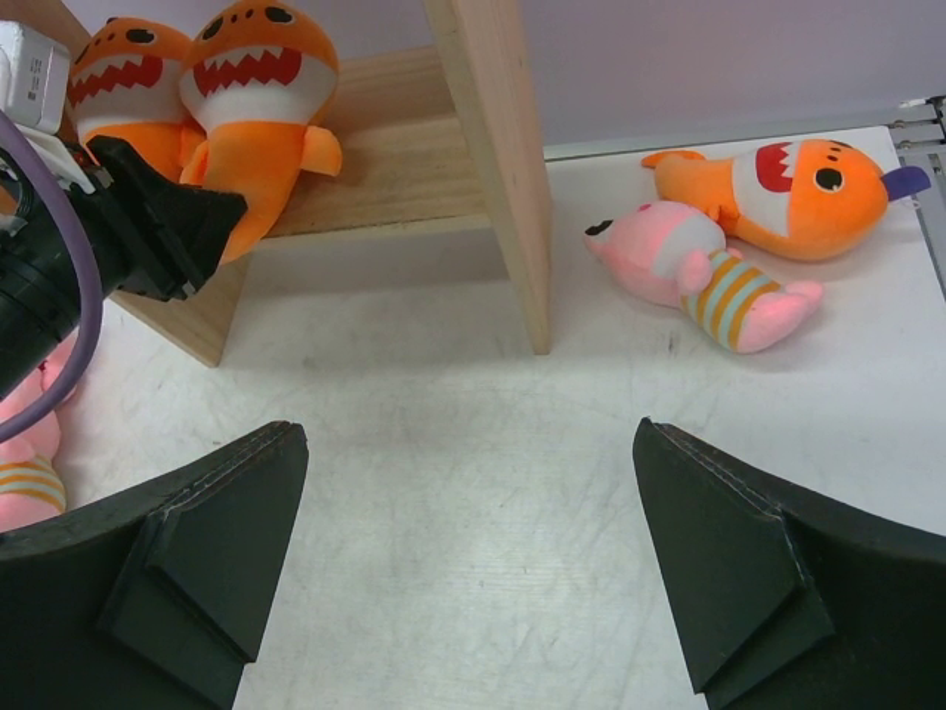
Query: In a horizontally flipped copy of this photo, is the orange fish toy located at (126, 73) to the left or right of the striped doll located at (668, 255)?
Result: Right.
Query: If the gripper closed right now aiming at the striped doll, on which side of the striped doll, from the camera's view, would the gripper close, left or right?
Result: Left.
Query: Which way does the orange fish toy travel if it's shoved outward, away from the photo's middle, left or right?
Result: Left.
